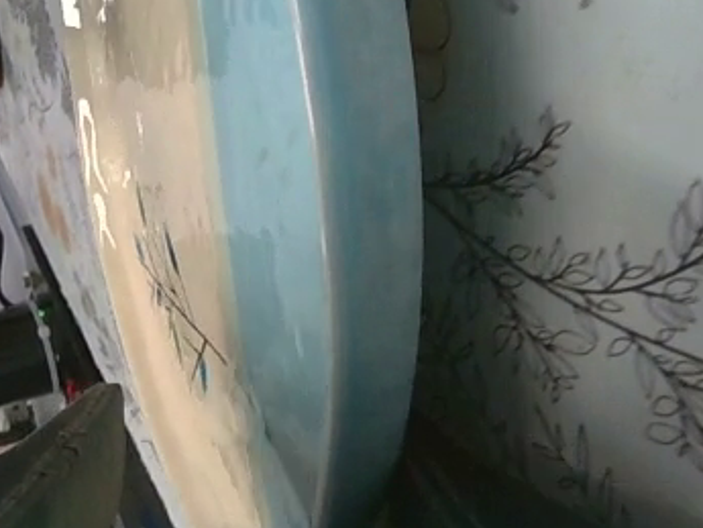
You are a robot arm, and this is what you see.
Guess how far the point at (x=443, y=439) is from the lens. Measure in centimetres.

11.2 centimetres.

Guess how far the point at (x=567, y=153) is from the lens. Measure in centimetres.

10.1 centimetres.

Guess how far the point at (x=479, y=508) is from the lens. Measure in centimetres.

8.7 centimetres.

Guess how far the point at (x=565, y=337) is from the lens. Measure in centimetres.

10.9 centimetres.

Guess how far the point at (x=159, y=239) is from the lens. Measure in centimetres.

19.9 centimetres.

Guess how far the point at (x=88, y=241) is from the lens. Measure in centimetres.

37.2 centimetres.

